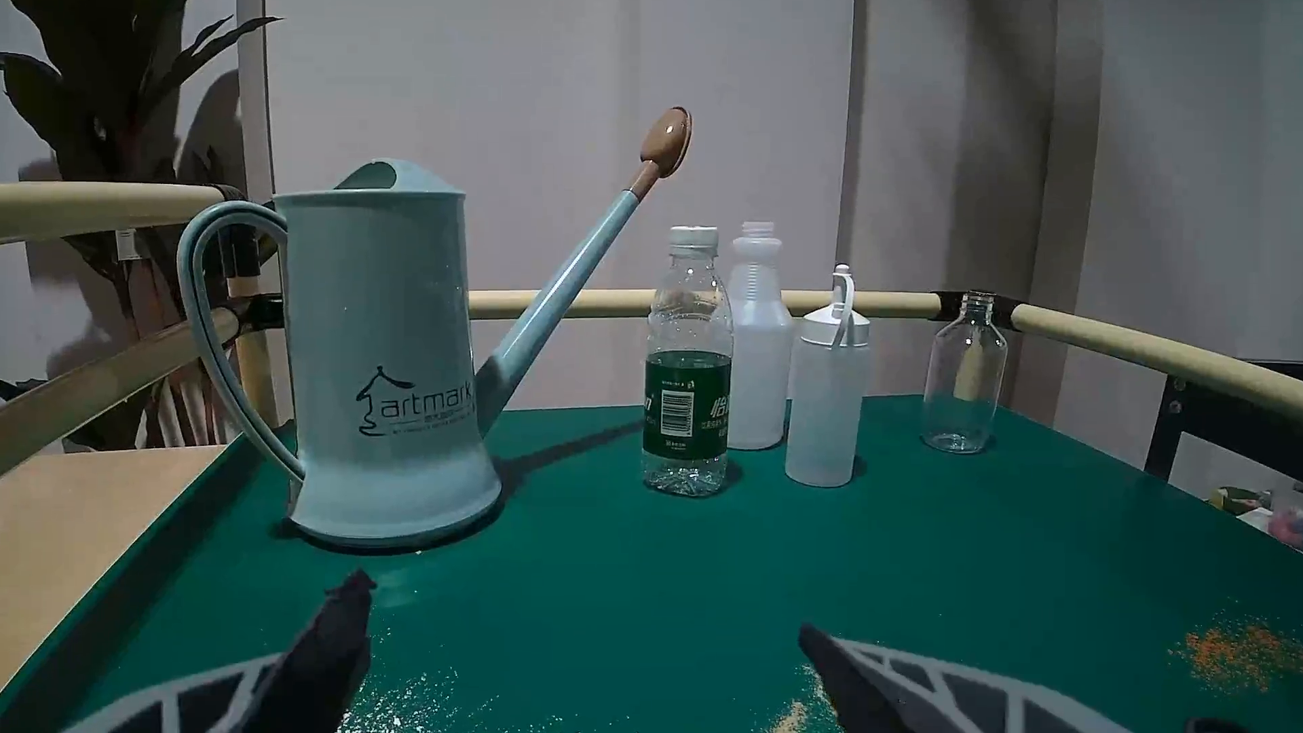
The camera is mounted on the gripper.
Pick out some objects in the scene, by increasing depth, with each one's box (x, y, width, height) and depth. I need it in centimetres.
- light blue watering can: [178, 108, 513, 440], 37.7 cm
- clear glass bottle: [642, 226, 92, 270], 44.4 cm
- plastic bottle green label: [643, 350, 89, 112], 44.8 cm
- white plastic bottle: [785, 265, 86, 222], 46.4 cm
- white squeeze bottle: [728, 221, 65, 228], 53.6 cm
- clear glass bottle: [921, 292, 87, 161], 55.0 cm

